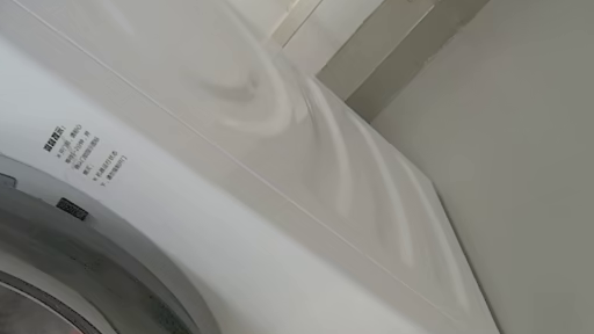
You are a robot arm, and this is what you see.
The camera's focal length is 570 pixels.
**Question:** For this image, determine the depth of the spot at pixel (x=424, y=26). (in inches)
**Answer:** 42.6 inches

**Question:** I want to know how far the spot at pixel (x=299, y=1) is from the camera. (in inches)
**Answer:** 46.0 inches

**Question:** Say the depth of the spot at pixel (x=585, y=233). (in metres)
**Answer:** 0.608 metres

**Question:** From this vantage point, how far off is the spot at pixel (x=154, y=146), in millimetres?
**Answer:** 372 millimetres

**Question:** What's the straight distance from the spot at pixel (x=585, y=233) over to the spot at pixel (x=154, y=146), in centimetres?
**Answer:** 47.2 centimetres

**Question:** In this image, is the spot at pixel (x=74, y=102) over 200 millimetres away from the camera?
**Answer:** yes

